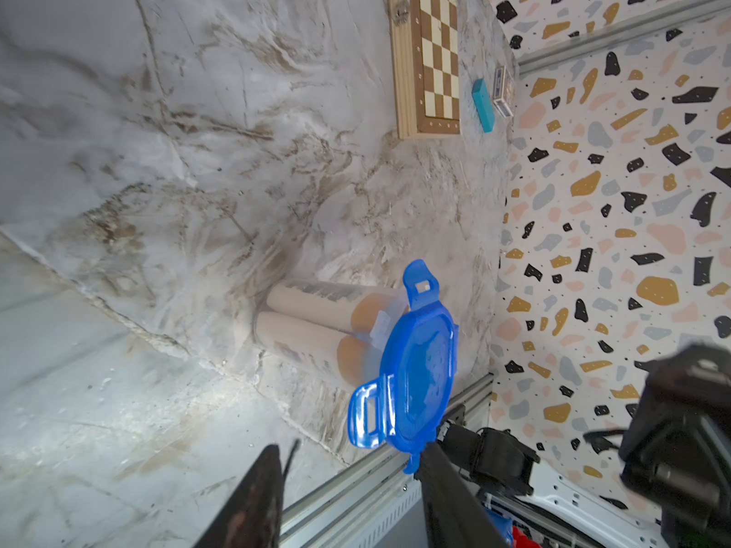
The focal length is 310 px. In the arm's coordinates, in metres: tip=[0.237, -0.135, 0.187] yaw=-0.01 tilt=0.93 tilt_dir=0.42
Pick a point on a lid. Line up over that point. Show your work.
Lid: pixel (395, 406)
Spot straight below the gripper: (152, 345)
Error right in the picture: about 0.064 m
Error up in the picture: about -0.017 m
Picture right, in the arm's axes = (cos(yaw), sin(yaw)) = (cos(-0.01), sin(-0.01)) = (1.000, -0.010)
Picture up, in the arm's axes = (-sin(yaw), cos(yaw)) = (0.010, 1.000)
Move = error right * picture right + error up * picture up = 0.064 * (1.000, -0.010) + (-0.017) * (0.010, 1.000) = (0.064, -0.018) m
Target = tip + move = (0.237, -0.135) + (0.064, -0.018) = (0.301, -0.153) m
Distance to move = sqrt(0.064^2 + (-0.018)^2) = 0.066 m
Already lined up (within 0.02 m)? 0.066 >= 0.02, so no
